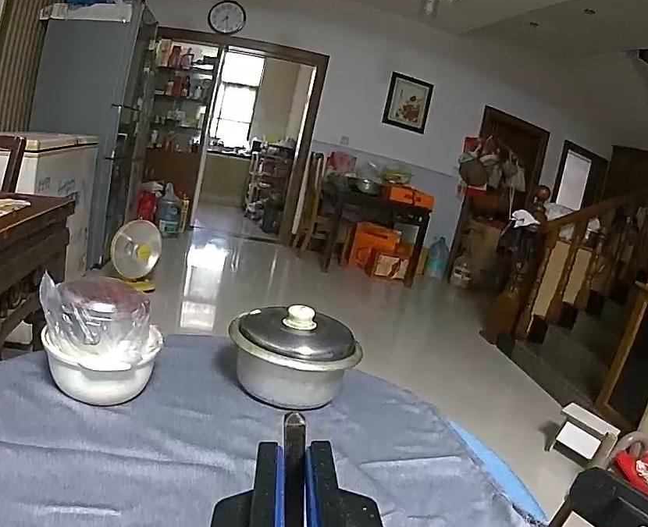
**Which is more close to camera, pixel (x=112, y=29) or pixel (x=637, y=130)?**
pixel (x=112, y=29)

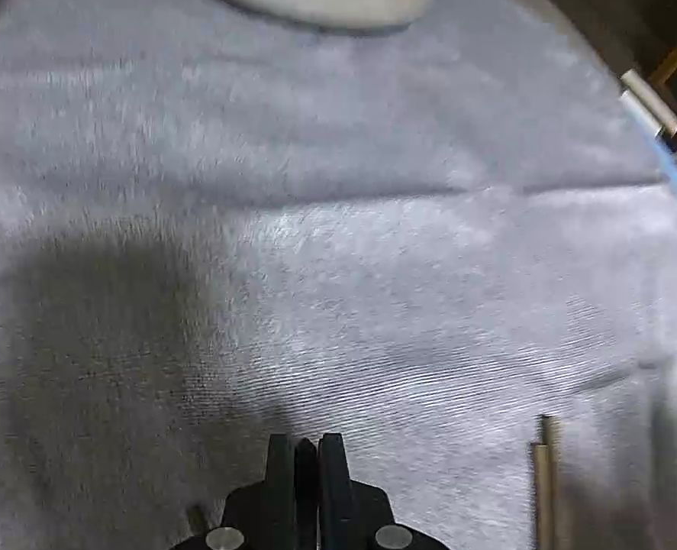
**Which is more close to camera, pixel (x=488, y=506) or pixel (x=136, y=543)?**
pixel (x=136, y=543)

